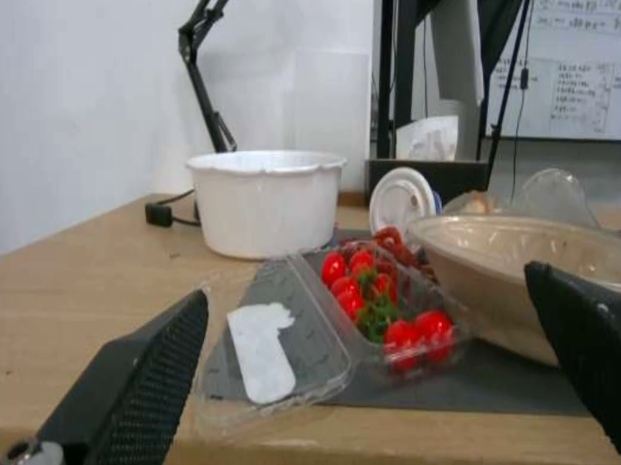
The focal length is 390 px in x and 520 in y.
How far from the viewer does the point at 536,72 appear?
7.705ft

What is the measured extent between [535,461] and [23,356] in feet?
1.163

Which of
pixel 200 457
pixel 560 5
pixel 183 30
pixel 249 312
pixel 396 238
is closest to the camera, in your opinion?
pixel 200 457

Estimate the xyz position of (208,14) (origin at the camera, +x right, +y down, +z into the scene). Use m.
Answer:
(-0.171, -0.277, 0.673)

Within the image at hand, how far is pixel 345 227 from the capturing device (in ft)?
2.076

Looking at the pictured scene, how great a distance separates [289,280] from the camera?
36.5 centimetres

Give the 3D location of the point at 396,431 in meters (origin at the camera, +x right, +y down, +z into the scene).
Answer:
(0.051, 0.088, 0.220)

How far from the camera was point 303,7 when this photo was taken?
0.781m

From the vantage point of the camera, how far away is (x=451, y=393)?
24.8 cm

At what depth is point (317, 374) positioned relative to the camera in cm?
24.8

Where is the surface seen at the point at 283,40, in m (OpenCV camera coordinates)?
(-0.052, -0.290, 0.794)

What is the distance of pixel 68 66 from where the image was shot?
2.768 ft

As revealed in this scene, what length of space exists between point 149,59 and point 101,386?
85.9 cm

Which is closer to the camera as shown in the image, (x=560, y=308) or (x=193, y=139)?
(x=560, y=308)

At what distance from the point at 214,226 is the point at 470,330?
328 mm

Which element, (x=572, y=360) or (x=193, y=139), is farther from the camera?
(x=193, y=139)

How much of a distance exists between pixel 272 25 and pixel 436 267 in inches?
24.35

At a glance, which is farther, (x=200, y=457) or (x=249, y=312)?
(x=249, y=312)

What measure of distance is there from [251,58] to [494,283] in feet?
2.190

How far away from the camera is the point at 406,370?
0.254m

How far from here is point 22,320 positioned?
0.349 m

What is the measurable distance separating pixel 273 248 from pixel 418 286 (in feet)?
0.688

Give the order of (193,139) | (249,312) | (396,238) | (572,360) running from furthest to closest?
1. (193,139)
2. (396,238)
3. (249,312)
4. (572,360)
